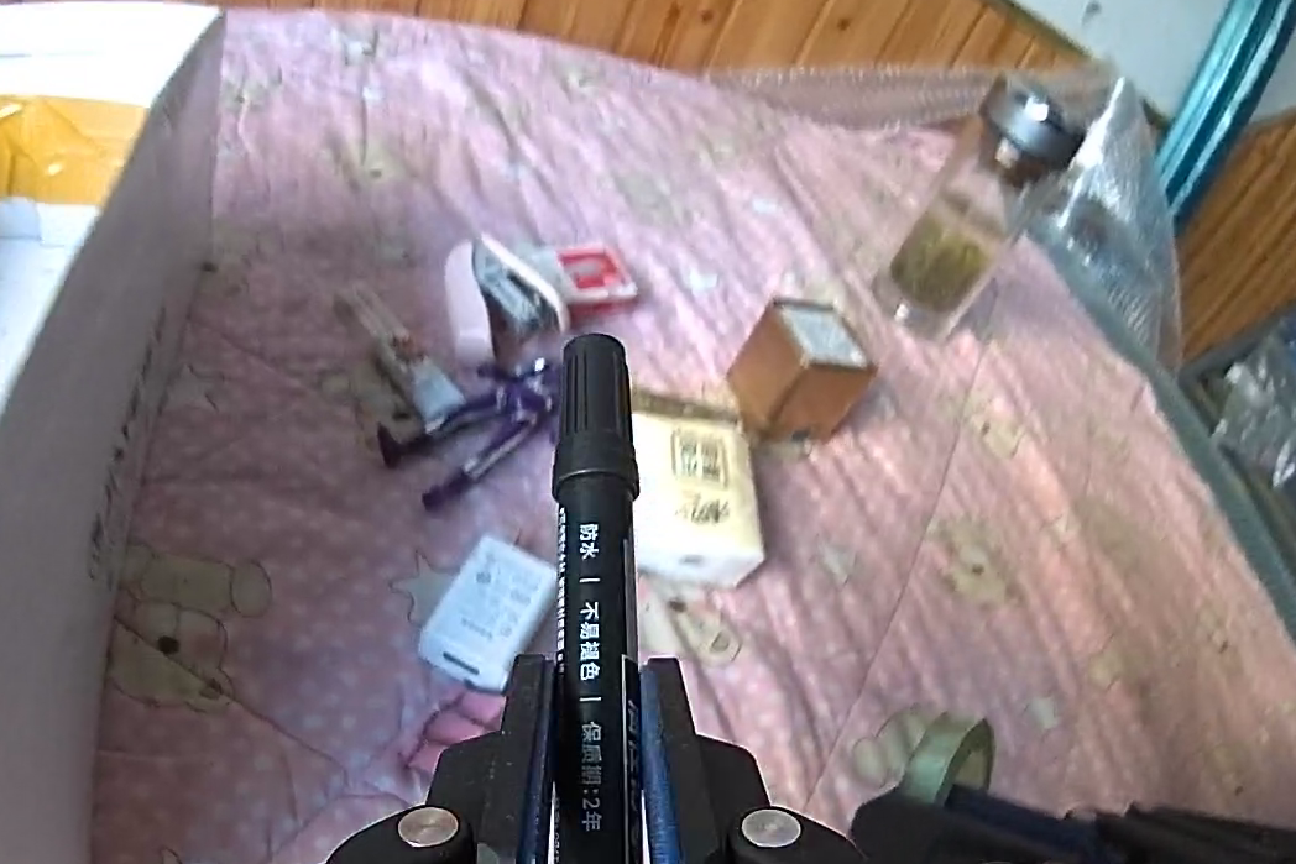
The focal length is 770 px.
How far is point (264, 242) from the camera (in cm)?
33.1
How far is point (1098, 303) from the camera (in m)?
0.699
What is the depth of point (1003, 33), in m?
0.646
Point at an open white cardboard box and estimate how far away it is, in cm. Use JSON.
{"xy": [16, 456], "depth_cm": 11.3}
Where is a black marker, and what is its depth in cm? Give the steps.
Position in the image: (594, 603)
Edge pixels: (557, 710), (636, 710)
Size in the image = 636 - 557 = 79 px
Physical size: about 1.2 cm
Depth = focal length * physical size / size in the image = 770 * 1.2 / 79 = 11.7 cm
